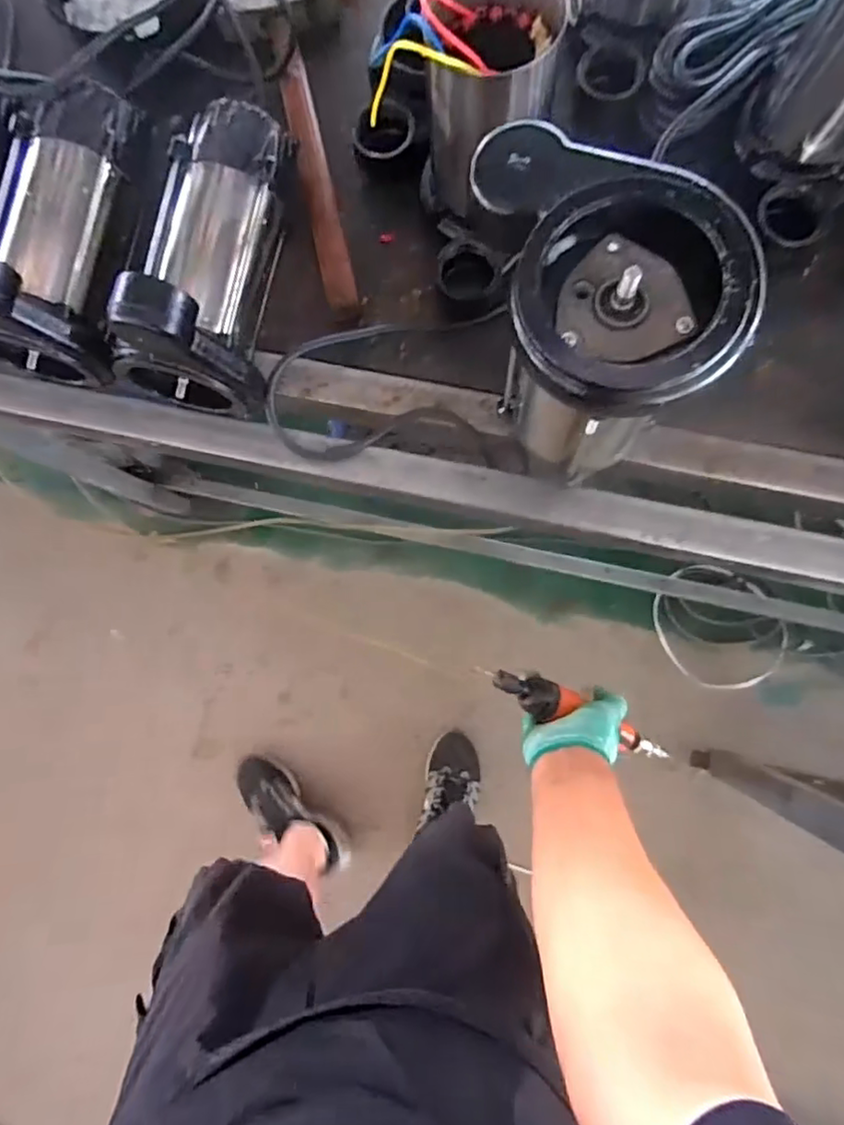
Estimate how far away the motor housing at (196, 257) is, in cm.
49.8
